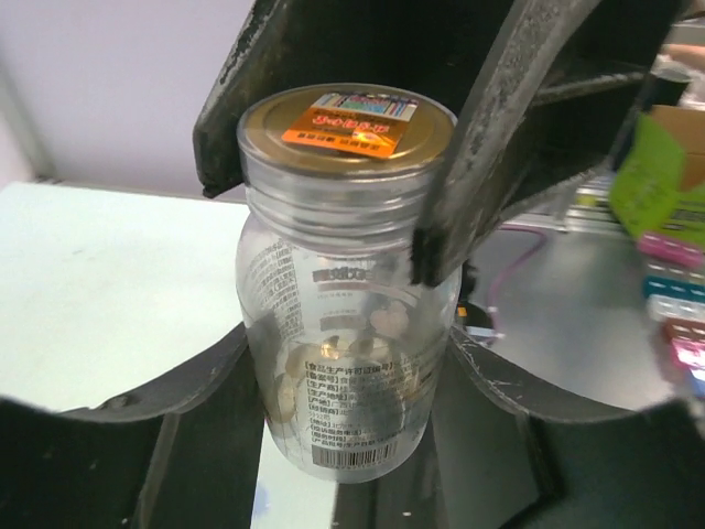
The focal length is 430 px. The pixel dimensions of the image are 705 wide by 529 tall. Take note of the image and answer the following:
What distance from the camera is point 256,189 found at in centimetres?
7.7

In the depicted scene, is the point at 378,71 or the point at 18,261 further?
the point at 18,261

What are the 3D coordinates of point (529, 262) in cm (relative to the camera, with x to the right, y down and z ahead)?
(29.7, -0.9, 73.7)

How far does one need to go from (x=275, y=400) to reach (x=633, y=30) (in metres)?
0.13

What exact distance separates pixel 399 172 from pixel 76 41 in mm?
825

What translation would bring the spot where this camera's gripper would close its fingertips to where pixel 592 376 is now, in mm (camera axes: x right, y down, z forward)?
(315, 126, 418)

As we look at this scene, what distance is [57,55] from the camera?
0.69 m

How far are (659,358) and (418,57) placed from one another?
0.64 meters

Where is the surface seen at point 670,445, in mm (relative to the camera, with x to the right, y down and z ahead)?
(32, 18, 43)

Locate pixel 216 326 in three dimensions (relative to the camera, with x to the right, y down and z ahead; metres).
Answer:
(-0.196, 0.082, 0.602)

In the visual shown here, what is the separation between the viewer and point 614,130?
0.11 metres

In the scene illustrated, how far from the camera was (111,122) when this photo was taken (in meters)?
0.76

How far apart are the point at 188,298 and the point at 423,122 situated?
2.034 feet

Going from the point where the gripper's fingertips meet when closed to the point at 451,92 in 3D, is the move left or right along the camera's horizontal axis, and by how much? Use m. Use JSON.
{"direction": "right", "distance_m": 0.031}

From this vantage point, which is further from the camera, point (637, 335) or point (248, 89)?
point (637, 335)

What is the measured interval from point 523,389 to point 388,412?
0.03 m

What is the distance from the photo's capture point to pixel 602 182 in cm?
95.7

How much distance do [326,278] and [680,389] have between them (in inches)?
26.06

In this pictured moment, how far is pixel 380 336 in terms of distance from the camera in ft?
0.29

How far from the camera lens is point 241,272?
0.309 feet

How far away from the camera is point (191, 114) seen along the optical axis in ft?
2.40

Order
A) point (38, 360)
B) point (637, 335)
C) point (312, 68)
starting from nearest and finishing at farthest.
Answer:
point (312, 68), point (38, 360), point (637, 335)

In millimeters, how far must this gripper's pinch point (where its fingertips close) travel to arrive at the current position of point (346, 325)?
63

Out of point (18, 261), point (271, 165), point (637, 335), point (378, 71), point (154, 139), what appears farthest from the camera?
point (154, 139)

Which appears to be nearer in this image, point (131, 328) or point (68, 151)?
point (131, 328)

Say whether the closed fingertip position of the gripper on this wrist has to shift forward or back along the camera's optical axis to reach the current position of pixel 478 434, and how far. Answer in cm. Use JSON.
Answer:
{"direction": "back", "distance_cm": 4.7}

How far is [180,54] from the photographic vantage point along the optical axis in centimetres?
67.2
